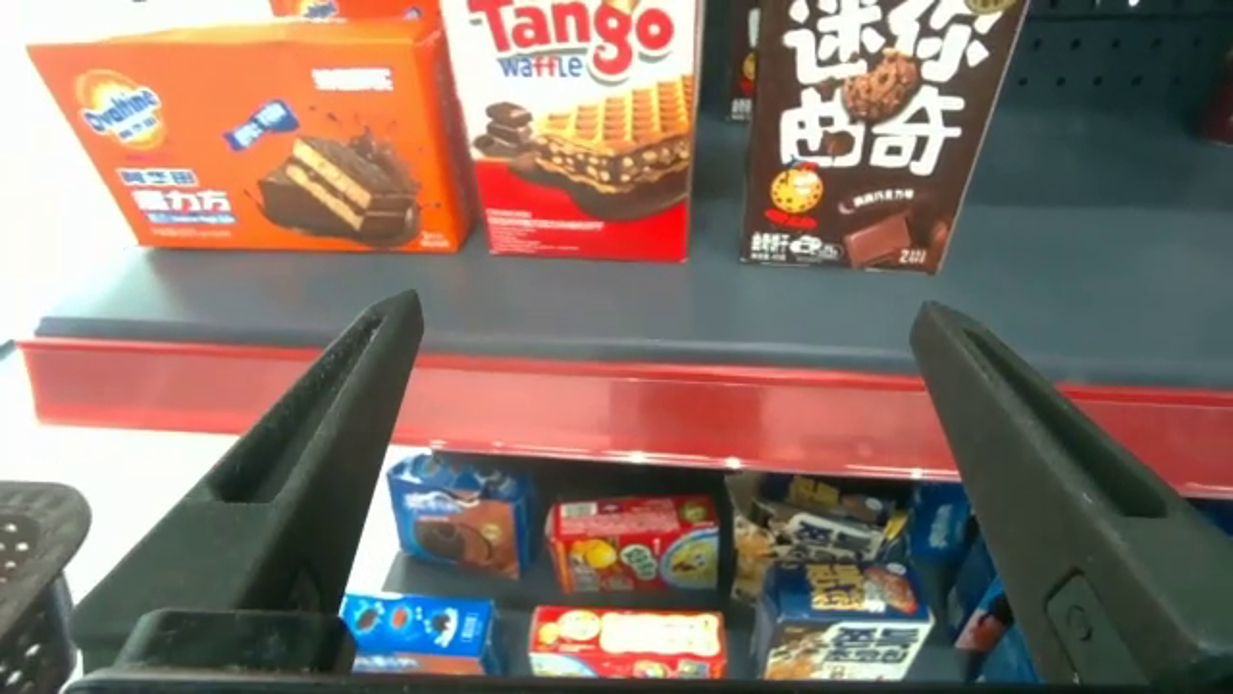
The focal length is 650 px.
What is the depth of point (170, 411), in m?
0.283
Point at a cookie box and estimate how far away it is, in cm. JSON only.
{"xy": [877, 126], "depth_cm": 25.5}
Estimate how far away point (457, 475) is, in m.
0.597
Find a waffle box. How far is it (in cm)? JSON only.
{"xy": [584, 126], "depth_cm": 26.6}
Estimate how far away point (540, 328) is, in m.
0.269
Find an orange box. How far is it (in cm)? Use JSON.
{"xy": [261, 133], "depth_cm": 28.6}
